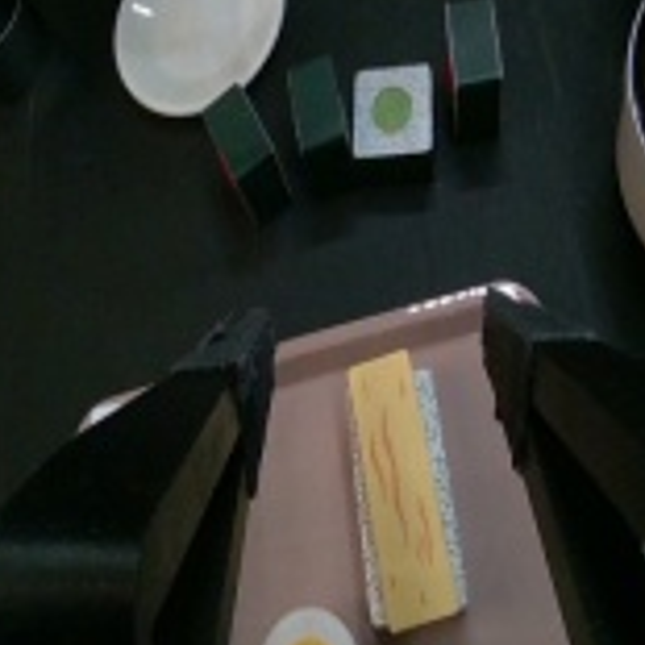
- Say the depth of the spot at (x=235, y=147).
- approximately 0.319 m
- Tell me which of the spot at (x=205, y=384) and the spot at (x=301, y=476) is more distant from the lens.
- the spot at (x=301, y=476)
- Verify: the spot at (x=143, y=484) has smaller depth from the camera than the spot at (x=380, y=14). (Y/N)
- Y
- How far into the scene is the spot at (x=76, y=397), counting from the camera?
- approximately 0.329 m
